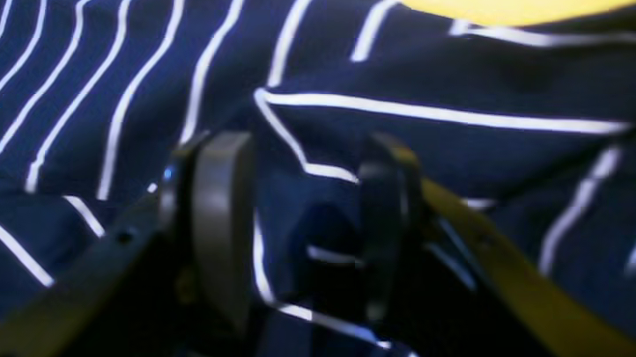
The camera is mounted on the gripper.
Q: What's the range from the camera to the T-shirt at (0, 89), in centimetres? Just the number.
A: 23.3
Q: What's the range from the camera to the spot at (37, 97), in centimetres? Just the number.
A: 22.3
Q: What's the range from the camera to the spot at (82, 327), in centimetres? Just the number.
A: 6.2
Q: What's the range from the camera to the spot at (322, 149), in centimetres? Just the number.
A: 14.8
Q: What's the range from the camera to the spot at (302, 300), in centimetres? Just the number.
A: 13.9
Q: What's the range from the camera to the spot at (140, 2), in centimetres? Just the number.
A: 21.6
